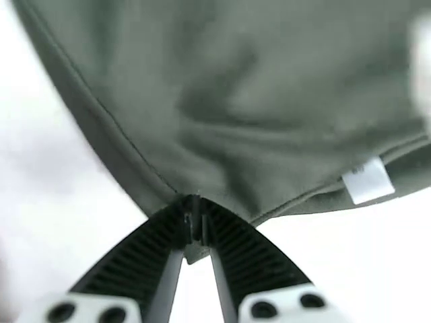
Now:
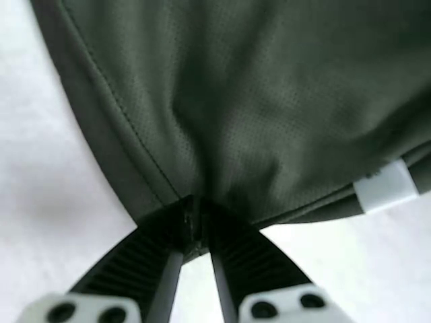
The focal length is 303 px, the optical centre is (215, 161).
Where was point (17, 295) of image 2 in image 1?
hidden
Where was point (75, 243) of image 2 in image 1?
hidden
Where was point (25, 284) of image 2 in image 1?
hidden
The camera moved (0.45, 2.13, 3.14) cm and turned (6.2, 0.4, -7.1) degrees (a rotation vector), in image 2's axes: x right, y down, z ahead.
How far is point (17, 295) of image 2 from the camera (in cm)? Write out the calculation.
Same point in image 1: hidden, so can't triangulate
Depth by eye: about 15.0 cm
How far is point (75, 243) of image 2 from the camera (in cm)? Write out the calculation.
Same point in image 1: hidden, so can't triangulate
Depth by eye: about 14.3 cm
